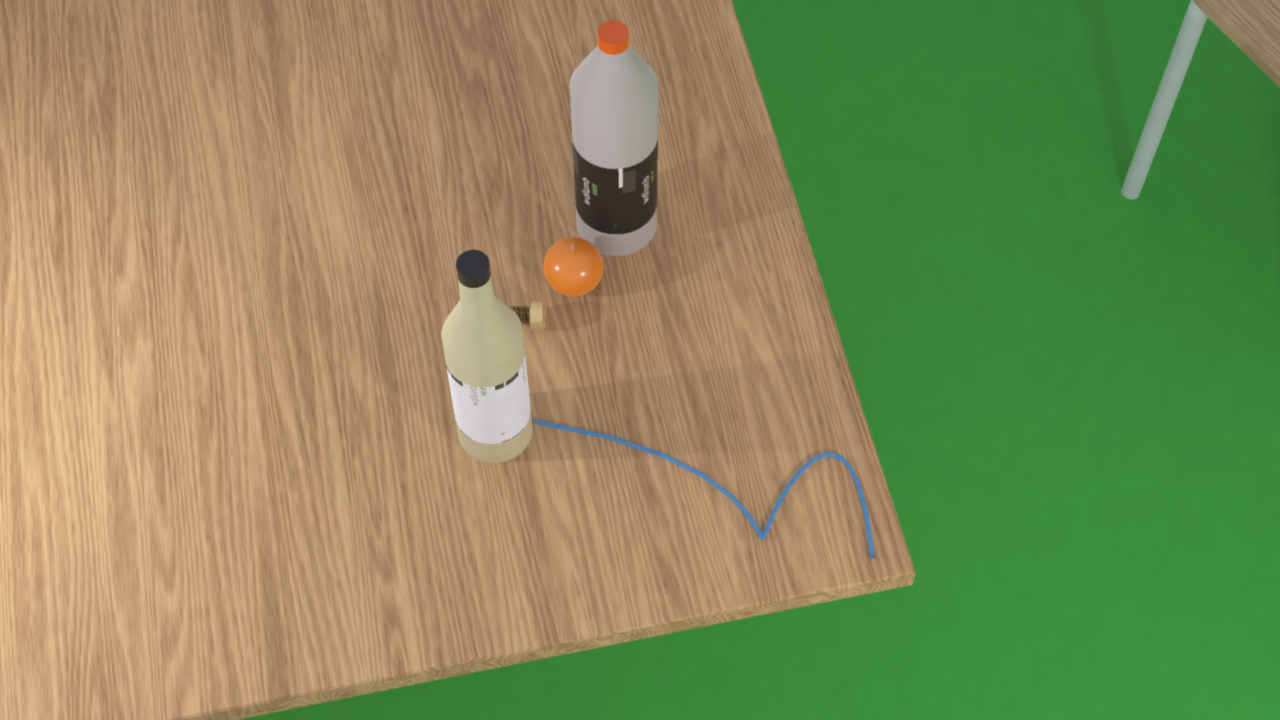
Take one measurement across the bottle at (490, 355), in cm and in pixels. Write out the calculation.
Physical size ≈ 7.5 cm
Edge pixels: (445, 360), (524, 352)
Size in the image = √((524 − 445)² + (360 − 352)²) = 79 px
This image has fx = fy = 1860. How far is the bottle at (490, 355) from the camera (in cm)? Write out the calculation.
Distance = focal length × physical size / size in the image = 1860 × 7.5 / 79 = 176.6 cm
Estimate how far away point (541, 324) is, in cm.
194.8
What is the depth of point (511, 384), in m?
1.773
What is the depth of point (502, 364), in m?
1.734
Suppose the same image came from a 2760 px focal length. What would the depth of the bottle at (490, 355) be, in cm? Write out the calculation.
Distance = focal length × physical size / size in the image = 2760 × 7.5 / 79 = 262.0 cm
